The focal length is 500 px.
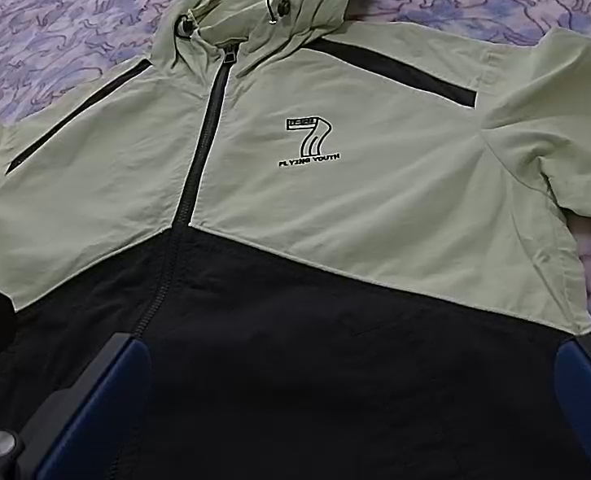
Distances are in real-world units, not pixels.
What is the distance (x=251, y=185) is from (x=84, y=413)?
320 millimetres

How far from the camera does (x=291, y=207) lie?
371 millimetres

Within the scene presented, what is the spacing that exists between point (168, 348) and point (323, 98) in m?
0.27

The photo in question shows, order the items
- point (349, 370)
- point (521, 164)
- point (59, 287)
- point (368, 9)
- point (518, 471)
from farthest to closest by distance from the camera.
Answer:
point (368, 9) → point (59, 287) → point (521, 164) → point (349, 370) → point (518, 471)

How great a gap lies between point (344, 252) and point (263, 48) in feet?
0.96

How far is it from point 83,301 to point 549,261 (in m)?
0.33

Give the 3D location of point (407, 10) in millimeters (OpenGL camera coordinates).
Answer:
(124, 261, -514)

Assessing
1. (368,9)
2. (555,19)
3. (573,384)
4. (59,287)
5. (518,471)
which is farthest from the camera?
(368,9)

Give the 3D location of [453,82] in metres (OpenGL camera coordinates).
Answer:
(0.143, 0.143, -0.422)

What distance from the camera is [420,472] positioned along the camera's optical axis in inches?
8.84

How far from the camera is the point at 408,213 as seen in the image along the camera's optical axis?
33.7cm

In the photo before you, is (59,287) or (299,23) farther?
(299,23)

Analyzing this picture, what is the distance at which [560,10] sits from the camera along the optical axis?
0.46 meters

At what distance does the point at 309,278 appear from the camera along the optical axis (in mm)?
324

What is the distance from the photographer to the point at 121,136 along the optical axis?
1.570 feet

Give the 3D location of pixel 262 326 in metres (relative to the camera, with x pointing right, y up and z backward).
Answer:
(-0.021, -0.053, -0.302)

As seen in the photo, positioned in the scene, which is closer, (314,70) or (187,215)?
(187,215)

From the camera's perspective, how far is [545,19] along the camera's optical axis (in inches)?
18.00

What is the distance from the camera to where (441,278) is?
302mm

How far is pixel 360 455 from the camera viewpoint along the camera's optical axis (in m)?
0.24

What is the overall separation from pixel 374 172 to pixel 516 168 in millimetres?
109

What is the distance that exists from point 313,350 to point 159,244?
0.523ft

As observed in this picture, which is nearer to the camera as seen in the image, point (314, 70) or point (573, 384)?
point (573, 384)
